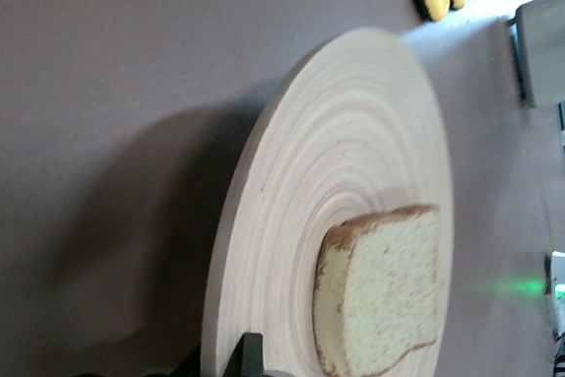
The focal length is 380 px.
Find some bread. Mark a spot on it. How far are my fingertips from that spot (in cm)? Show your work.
Where the fingertips would meet: pixel (229, 369), depth ≈ 16.4 cm
Bread: pixel (375, 298), depth ≈ 23.3 cm
Ahead = object depth - fingertip depth = 23.3 - 16.4 = 6.9 cm
Right of the fingertips ≈ 8.5 cm
Down from the fingertips ≈ -1.7 cm
Straight-line distance = √(ahead² + right² + down²) = √(6.9² + 8.5² + (-1.7)²) = 11.1 cm
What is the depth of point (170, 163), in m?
0.197
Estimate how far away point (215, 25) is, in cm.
22.6
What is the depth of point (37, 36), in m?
0.156
